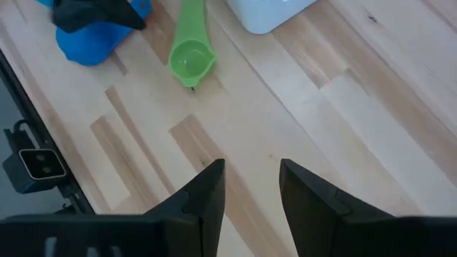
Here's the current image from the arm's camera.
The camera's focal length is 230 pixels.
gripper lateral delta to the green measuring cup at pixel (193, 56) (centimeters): 6 to the left
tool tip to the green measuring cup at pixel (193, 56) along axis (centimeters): 20
